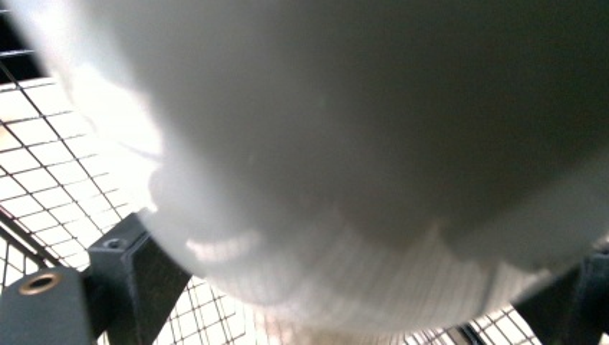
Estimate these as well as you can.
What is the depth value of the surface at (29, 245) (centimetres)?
Approximately 16.0 cm.

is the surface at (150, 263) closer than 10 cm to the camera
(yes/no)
yes

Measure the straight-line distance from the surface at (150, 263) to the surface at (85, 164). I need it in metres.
About 0.257 m apart.

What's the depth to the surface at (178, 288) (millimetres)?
Depth: 78 mm.

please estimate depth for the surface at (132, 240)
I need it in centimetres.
Approximately 6.6 cm.

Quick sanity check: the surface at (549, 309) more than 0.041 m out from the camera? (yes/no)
yes

